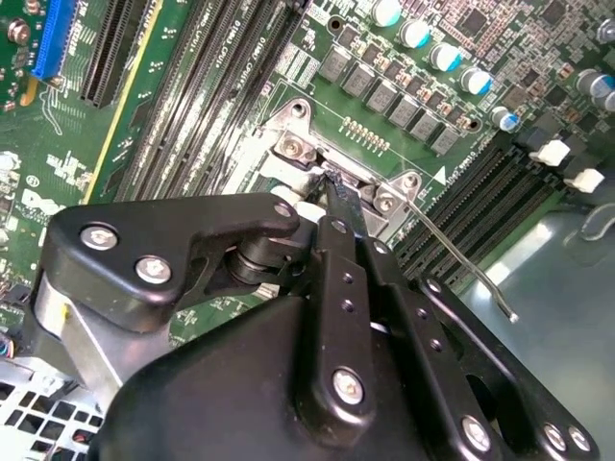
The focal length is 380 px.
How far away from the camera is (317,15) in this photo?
13.2 centimetres

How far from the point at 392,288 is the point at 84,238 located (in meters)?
0.075

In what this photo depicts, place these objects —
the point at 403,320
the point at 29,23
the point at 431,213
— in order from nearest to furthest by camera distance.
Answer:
the point at 403,320 < the point at 29,23 < the point at 431,213

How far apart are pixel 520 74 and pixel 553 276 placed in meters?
0.085

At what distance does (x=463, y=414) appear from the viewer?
69 mm

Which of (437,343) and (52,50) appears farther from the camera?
(52,50)

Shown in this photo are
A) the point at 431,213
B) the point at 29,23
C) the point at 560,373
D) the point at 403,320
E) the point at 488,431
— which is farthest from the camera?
the point at 431,213

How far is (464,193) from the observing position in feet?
0.536

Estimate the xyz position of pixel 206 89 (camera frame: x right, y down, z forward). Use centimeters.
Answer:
(-3.8, -5.2, 14.4)

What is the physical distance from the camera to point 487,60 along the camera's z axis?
0.455ft

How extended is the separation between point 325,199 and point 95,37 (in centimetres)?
10.3

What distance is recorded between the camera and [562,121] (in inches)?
5.91

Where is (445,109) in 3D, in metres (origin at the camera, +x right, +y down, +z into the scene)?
(0.054, -0.046, 0.147)

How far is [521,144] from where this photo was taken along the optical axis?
13.9 cm

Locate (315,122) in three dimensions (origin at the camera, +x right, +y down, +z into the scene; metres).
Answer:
(0.004, -0.042, 0.152)

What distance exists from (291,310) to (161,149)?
10.1 centimetres

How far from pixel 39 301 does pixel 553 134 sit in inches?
6.56

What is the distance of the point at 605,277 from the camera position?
0.466 feet

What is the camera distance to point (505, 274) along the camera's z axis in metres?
0.184

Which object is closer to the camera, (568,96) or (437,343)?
(437,343)

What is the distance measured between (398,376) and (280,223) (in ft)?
0.171

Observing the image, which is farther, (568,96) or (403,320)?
(568,96)

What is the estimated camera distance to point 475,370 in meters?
0.105
